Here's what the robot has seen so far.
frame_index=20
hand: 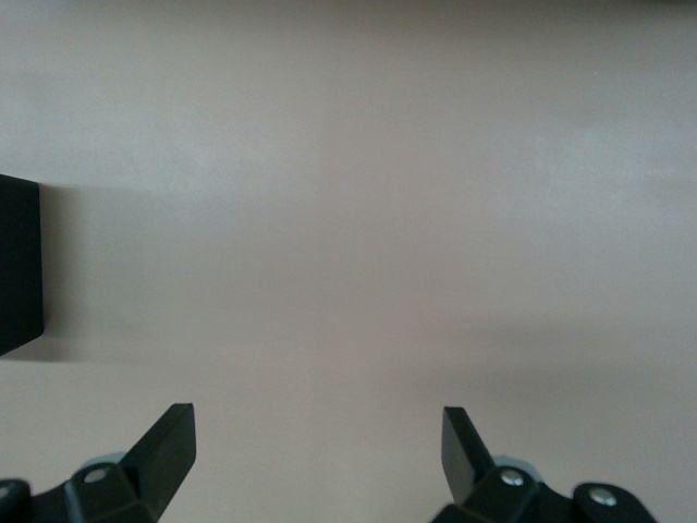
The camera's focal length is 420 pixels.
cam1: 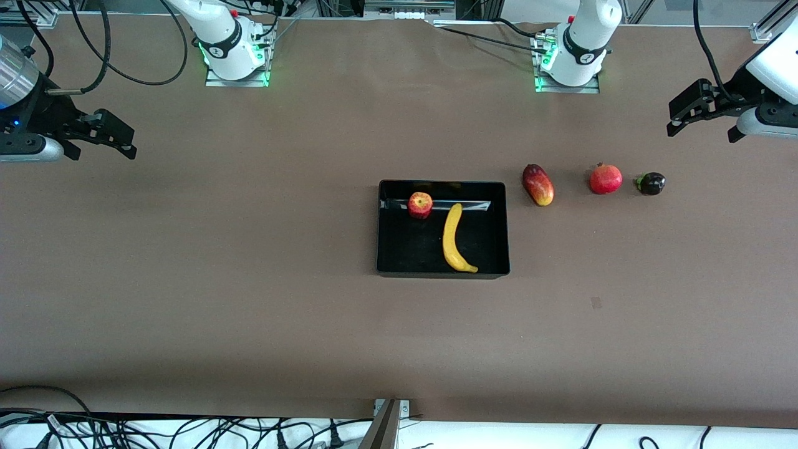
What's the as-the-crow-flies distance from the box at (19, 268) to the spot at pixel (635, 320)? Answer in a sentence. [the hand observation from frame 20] It comes to 83.5cm.
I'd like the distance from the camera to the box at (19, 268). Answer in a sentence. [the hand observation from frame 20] Its depth is about 53.9cm.
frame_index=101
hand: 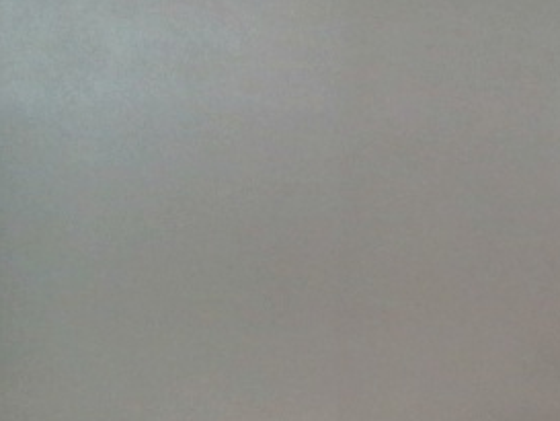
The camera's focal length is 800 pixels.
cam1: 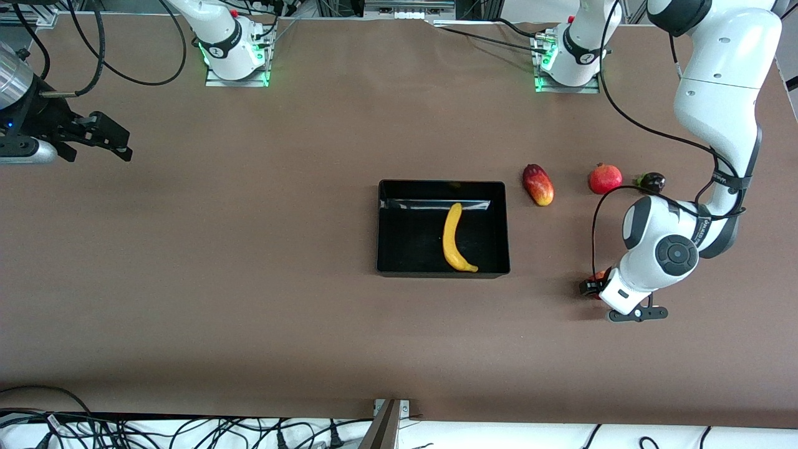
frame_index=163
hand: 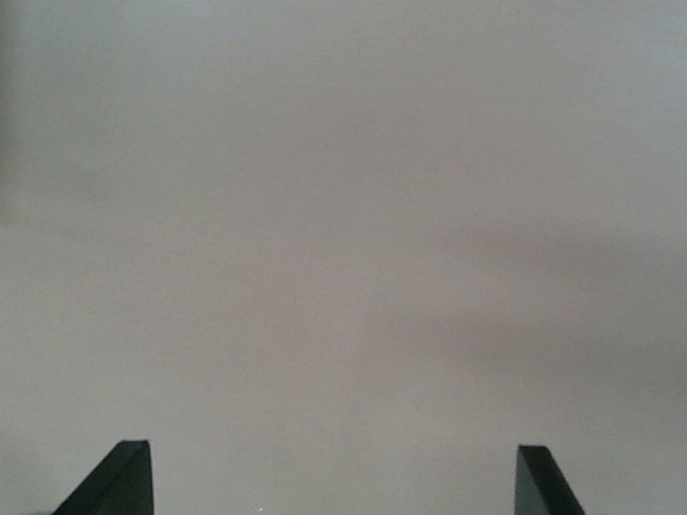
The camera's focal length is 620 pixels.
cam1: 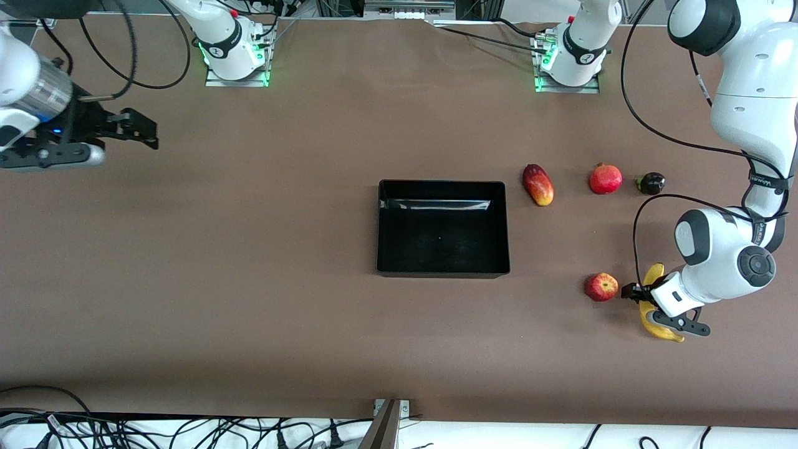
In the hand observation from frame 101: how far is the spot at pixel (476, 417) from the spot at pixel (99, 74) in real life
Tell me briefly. ~37.5cm
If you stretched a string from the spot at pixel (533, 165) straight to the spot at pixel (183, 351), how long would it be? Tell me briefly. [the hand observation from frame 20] ~55.2cm
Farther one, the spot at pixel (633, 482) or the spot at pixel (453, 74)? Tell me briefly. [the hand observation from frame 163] The spot at pixel (633, 482).
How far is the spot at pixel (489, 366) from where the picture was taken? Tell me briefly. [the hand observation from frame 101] Roughly 57.2cm from the viewpoint.
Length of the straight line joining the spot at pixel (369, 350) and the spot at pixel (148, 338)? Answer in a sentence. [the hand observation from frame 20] My estimate is 31.5cm.
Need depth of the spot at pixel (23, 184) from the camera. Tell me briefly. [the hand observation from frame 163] Roughly 55.4cm from the viewpoint.
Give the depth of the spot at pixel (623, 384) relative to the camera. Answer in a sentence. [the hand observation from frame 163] The depth is 57.2cm.
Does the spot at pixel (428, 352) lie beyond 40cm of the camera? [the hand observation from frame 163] yes
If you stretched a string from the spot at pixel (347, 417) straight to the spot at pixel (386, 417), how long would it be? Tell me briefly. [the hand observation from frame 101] About 2.9cm, straight-line.
